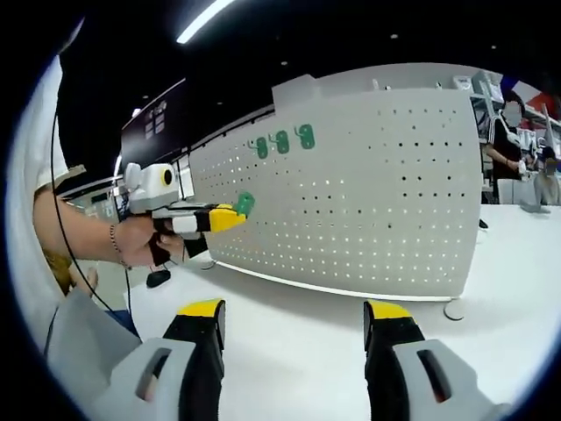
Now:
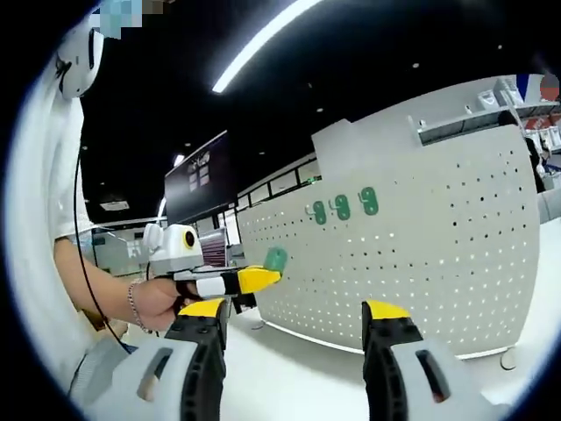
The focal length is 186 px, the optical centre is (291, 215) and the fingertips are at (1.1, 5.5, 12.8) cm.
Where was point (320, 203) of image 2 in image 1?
[262, 139]
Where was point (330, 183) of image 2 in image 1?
[273, 121]
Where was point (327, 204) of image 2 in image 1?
[268, 139]
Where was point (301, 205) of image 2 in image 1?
[245, 141]
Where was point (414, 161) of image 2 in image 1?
[355, 106]
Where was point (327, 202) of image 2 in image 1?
[268, 136]
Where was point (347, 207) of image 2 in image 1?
[286, 142]
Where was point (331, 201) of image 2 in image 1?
[272, 135]
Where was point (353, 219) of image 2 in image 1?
[291, 153]
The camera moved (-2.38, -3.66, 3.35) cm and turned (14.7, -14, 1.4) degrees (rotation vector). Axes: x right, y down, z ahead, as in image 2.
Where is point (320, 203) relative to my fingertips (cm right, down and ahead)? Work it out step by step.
Same point in image 1: (262, 139)
Lens distortion: too large to triangulate
Depth by eye ~ 34.7 cm
Right of the camera = (x - centre x) * depth / focal length = (320 - 291) * 34.7 / 186 = 5.4 cm
Down from the camera = (y - centre y) * depth / focal length = (203 - 215) * 34.7 / 186 = -2.2 cm
From the fingertips = (right, down, depth) - fingertips = (5.4, -2.2, 34.7) - (1.1, 5.5, 12.8) = (4.3, -7.7, 21.9) cm
Would the fingertips close on that exact spot? no
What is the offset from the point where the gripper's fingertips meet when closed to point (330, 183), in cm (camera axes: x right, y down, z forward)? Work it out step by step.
Same point in image 1: (273, 121)
Lens distortion: too large to triangulate
Depth by eye ~ 32.6 cm
Right of the camera ~ 7.1 cm
Down from the camera ~ -5.8 cm
From the fingertips = (right, down, depth) - fingertips = (7.1, -5.8, 32.6) - (1.1, 5.5, 12.8) = (6.0, -11.3, 19.8) cm
Would the fingertips close on that exact spot? no
